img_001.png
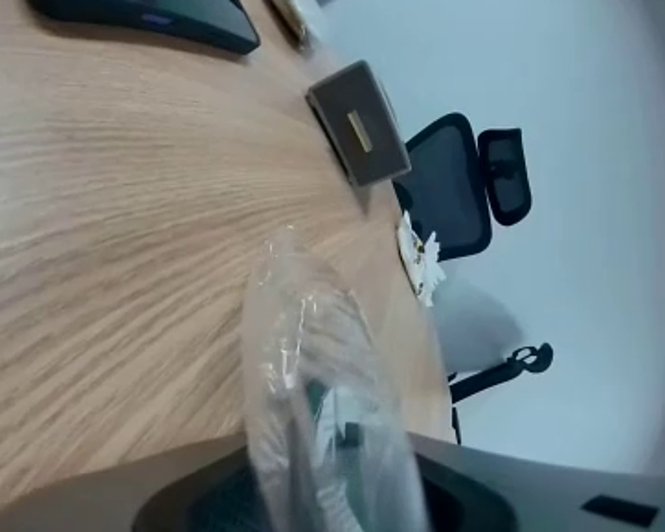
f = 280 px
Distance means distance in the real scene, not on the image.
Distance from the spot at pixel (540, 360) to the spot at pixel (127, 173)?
1604 mm
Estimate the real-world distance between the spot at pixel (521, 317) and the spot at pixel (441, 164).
1055 mm
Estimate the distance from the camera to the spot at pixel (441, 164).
871 mm
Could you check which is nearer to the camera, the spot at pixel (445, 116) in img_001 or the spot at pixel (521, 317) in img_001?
the spot at pixel (445, 116) in img_001
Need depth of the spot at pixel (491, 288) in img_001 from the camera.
1403 mm
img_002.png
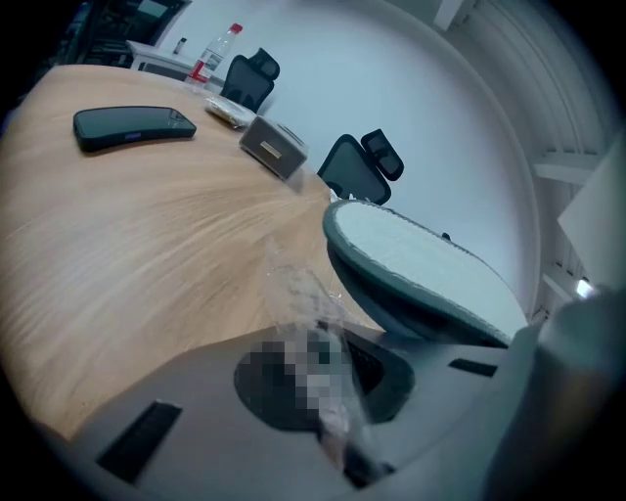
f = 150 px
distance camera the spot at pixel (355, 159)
799 mm
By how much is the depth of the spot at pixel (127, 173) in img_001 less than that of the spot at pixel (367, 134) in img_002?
624 mm
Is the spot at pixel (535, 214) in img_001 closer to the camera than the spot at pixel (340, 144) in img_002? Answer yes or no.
no
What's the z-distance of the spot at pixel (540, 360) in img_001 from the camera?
1151 mm
